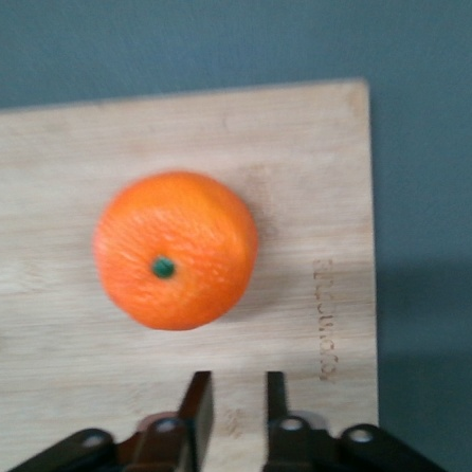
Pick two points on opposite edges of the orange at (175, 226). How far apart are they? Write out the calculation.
Actual size ~ 6.3 cm
Edge pixels: (175, 171), (175, 329)
Apparent size = 329 - 171 = 158 px
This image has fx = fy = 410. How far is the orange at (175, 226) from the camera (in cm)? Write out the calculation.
Distance = focal length * actual size / apparent size = 410 * 6.3 / 158 = 16.3 cm
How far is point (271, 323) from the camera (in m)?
0.219
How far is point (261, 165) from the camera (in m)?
0.201
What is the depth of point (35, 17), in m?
0.202
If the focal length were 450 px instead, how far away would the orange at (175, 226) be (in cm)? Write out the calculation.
Distance = focal length * actual size / apparent size = 450 * 6.3 / 158 = 17.9 cm
